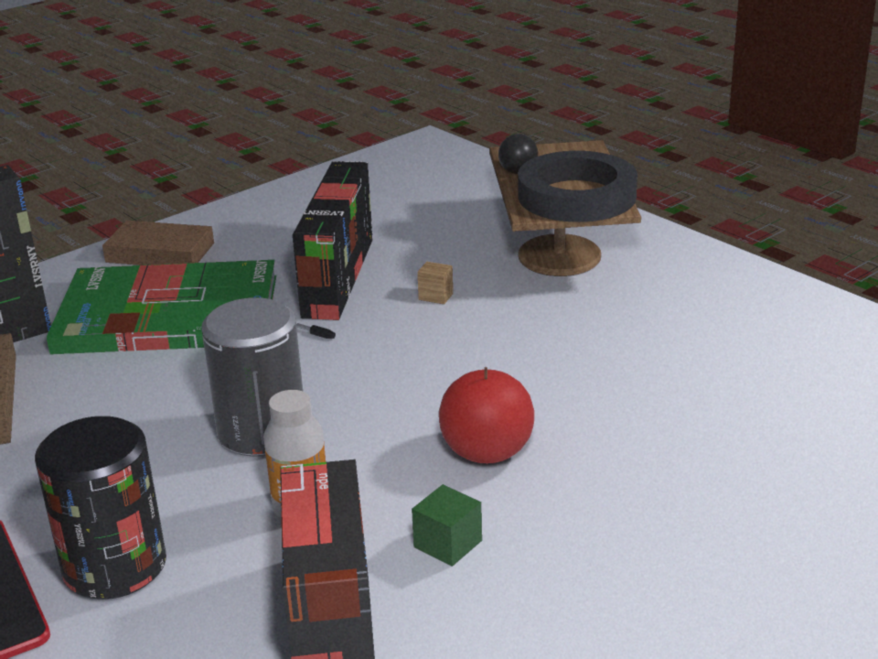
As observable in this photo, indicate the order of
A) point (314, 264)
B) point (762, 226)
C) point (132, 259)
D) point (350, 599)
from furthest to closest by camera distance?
point (762, 226) → point (132, 259) → point (314, 264) → point (350, 599)

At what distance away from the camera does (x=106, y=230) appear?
11.795 feet

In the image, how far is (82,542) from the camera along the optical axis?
0.88m

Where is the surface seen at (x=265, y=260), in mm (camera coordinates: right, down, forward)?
(-175, -70, 1309)

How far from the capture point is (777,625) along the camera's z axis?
2.838ft

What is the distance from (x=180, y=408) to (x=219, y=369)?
0.12 meters

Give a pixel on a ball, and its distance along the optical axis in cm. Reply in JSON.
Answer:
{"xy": [517, 152], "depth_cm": 127.8}

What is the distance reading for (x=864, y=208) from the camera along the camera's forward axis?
355.5 cm

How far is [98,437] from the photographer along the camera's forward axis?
2.915 feet

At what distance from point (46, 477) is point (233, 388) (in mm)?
191

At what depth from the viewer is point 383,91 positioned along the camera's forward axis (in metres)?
4.47

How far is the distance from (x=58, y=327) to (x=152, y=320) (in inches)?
3.38

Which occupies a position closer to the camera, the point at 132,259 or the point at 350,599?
the point at 350,599

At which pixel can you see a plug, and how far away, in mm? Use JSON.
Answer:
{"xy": [318, 330], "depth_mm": 1207}

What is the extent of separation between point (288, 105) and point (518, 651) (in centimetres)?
370.9

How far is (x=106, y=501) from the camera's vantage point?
0.86 metres

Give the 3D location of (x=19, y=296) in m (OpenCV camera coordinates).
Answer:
(-0.389, -0.031, 1.204)

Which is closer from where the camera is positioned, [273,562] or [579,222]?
[273,562]

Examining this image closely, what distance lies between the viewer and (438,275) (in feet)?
4.08
